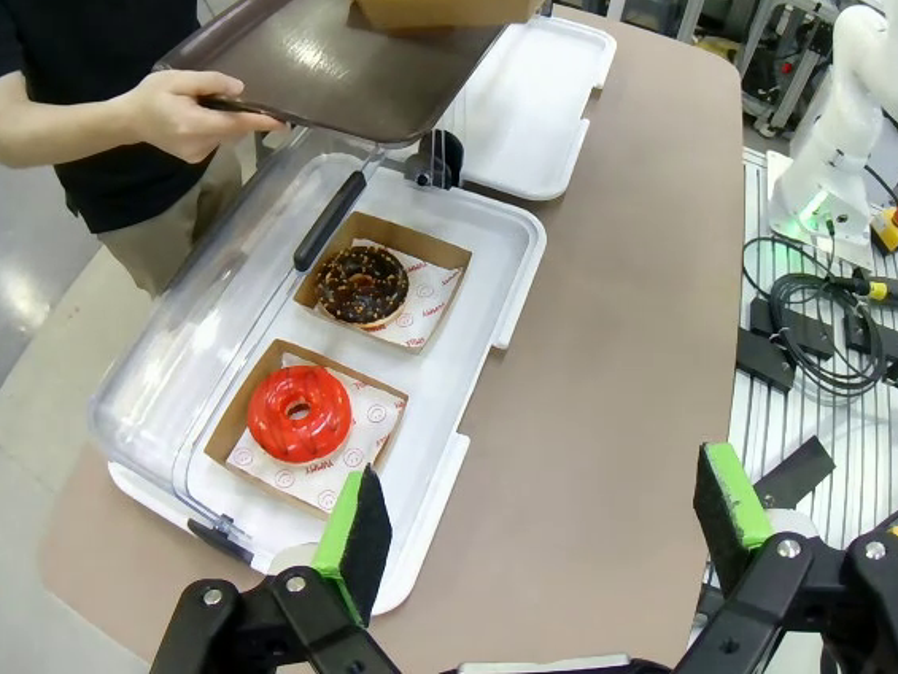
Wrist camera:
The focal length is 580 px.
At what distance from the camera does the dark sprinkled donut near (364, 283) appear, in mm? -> 570
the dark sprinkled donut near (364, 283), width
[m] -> 0.090
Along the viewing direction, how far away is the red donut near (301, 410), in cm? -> 48.8
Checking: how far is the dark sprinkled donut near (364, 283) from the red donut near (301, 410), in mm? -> 147
